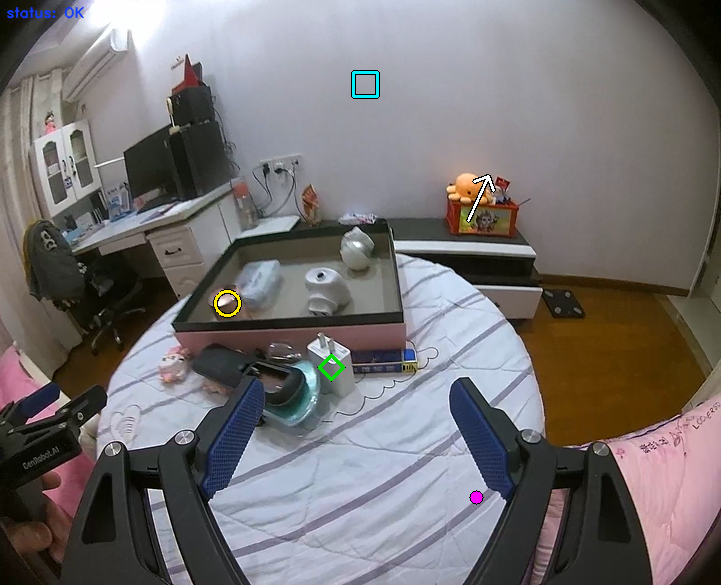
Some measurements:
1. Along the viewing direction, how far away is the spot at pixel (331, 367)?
9.5 inches
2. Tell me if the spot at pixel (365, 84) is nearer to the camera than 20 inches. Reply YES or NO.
NO
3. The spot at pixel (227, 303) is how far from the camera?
12.4 inches
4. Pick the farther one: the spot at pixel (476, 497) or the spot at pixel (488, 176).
the spot at pixel (488, 176)
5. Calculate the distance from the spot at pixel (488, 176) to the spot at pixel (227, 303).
54.1 inches
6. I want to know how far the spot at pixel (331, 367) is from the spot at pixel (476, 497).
6.6 inches
